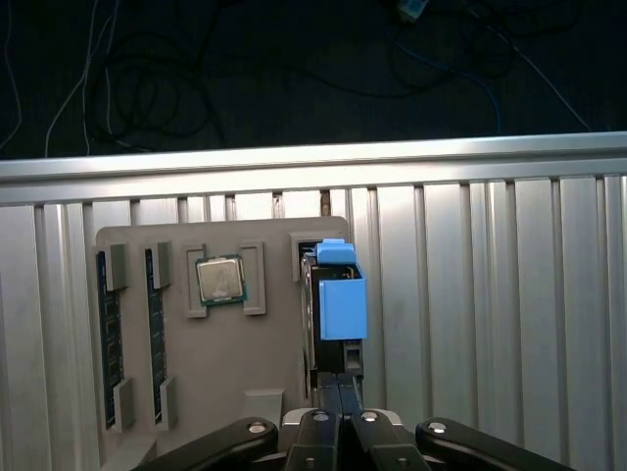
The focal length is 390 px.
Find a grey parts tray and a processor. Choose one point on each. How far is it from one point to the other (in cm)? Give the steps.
Grey parts tray: pixel (256, 373), depth ≈ 32.0 cm
Processor: pixel (220, 281), depth ≈ 30.5 cm
Difference across the image ≈ 8.2 cm
Depth difference = 32.0 - 30.5 = 1.5 cm
Straight-line distance = √(difference across the image² + depth difference²) = √(8.2² + 1.5²) = 8.3 cm
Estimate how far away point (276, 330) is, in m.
0.319
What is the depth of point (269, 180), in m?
0.326
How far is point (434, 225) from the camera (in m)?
0.330
